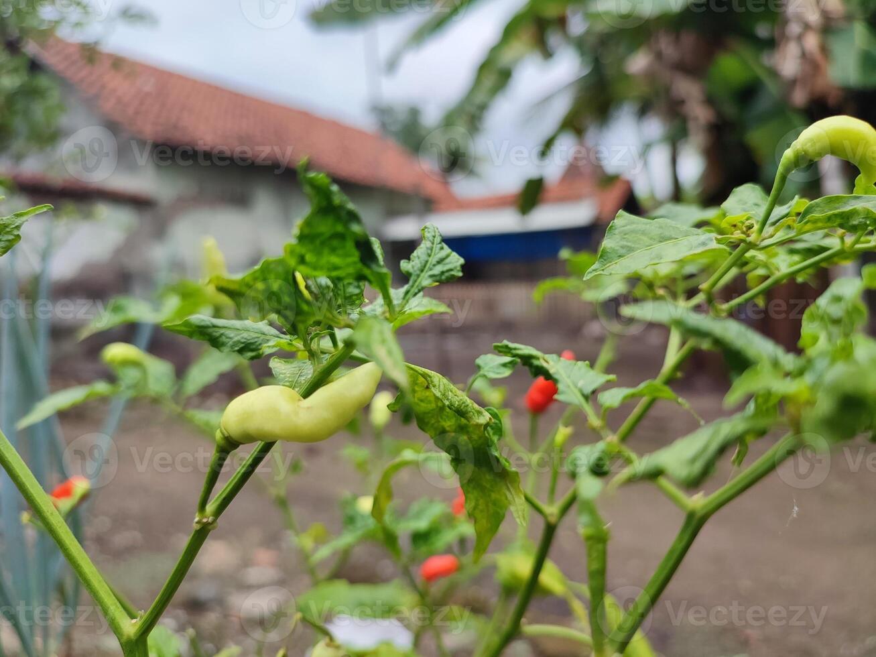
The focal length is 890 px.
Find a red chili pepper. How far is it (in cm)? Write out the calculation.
Position in the image: (544, 390)
Edges: (530, 411), (570, 350)
Apparent span = √((570 - 530)² + (411 - 350)²) = 73 px
True span ≈ 3.1 cm
Distance = focal length × true span / apparent span = 890 × 3.1 / 73 = 37.8 cm
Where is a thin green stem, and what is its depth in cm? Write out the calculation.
Position in the image: (226, 502)
Edges: (137, 636), (347, 344)
Apparent span = √((347 - 137)² + (636 - 344)²) = 360 px
True span ≈ 8.6 cm
Distance = focal length × true span / apparent span = 890 × 8.6 / 360 = 21.3 cm
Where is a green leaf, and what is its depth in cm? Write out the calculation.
Position in the image: (468, 451)
Edges: (414, 365), (504, 517)
Apparent span = √((504 - 414)² + (517 - 365)²) = 177 px
True span ≈ 4.4 cm
Distance = focal length × true span / apparent span = 890 × 4.4 / 177 = 22.1 cm
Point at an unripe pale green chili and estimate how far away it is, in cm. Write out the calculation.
Position in the image: (297, 410)
Edges: (216, 433), (376, 389)
Apparent span = √((376 - 216)² + (433 - 389)²) = 166 px
True span ≈ 3.7 cm
Distance = focal length × true span / apparent span = 890 × 3.7 / 166 = 19.8 cm
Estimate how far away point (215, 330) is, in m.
0.221
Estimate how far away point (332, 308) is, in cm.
20.3
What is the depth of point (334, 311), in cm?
20.3
